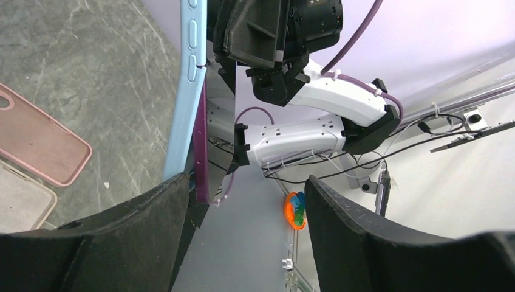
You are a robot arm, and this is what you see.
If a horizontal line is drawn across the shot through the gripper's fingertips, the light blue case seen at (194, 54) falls above it.
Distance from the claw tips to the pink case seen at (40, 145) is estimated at 337 millimetres.
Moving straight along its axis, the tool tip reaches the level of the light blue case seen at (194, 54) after 24 millimetres.
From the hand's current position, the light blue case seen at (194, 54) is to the left.
